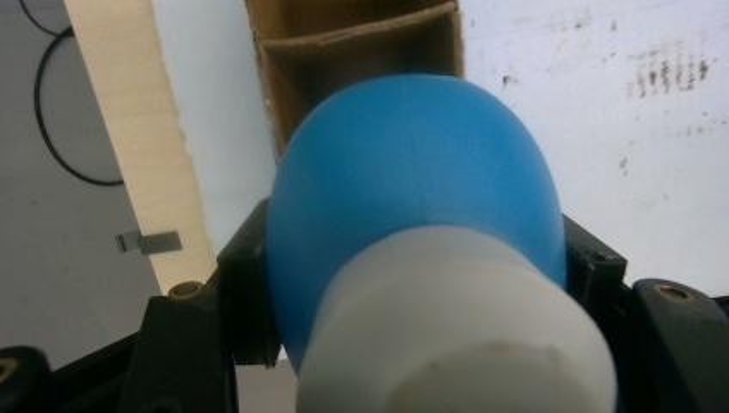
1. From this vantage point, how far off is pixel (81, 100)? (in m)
0.999
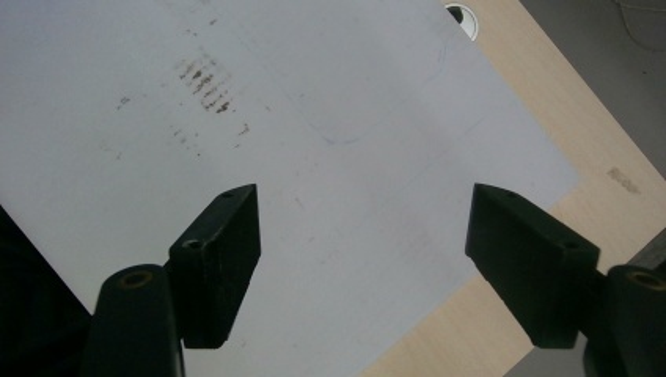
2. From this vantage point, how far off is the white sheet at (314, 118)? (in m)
0.368
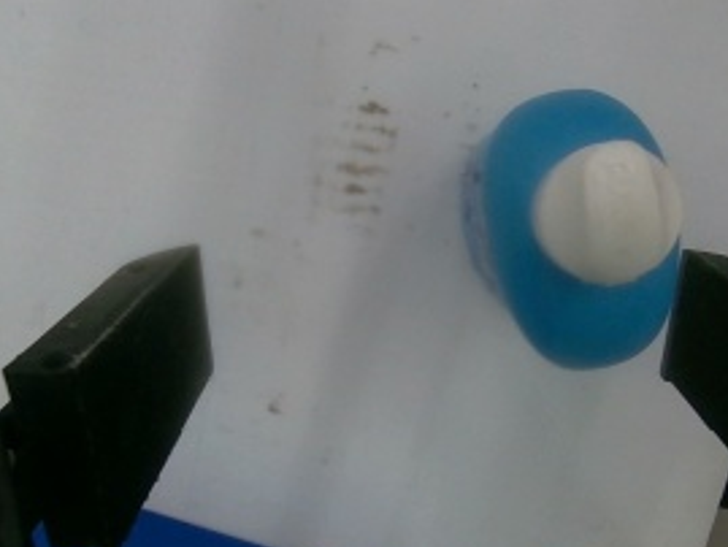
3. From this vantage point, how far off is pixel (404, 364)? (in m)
0.335
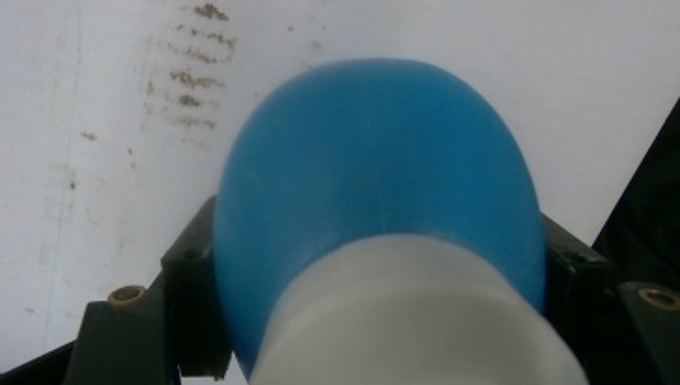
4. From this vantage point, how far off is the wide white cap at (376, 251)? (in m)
0.061
